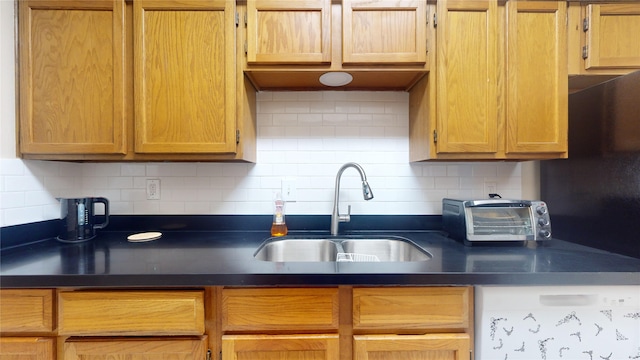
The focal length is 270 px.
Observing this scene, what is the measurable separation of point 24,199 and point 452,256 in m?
1.90

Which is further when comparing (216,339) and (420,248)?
(420,248)

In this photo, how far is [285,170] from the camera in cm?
157

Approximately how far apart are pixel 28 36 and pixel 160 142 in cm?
73

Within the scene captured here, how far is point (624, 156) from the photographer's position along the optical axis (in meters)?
1.09

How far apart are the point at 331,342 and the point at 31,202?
151 centimetres

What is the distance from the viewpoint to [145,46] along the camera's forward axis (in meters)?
1.21

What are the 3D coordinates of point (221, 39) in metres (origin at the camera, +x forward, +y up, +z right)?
(1.22, 0.63, -0.44)

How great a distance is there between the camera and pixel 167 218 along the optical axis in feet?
5.06

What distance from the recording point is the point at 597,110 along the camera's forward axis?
120 centimetres

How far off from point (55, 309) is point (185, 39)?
1127mm

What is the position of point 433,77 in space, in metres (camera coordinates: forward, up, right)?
(1.25, 0.47, 0.52)

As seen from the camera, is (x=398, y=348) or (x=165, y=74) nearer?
(x=398, y=348)

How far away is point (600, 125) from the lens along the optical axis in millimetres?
1189

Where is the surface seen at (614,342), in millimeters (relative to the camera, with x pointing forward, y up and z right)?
(909, -540, 978)

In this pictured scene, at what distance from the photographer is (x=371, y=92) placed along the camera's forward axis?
158 centimetres

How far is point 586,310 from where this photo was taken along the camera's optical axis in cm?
90

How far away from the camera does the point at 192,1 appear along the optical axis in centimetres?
121

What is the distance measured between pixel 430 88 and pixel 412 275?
84 centimetres

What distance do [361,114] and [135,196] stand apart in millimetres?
1367

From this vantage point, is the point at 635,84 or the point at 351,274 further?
the point at 635,84
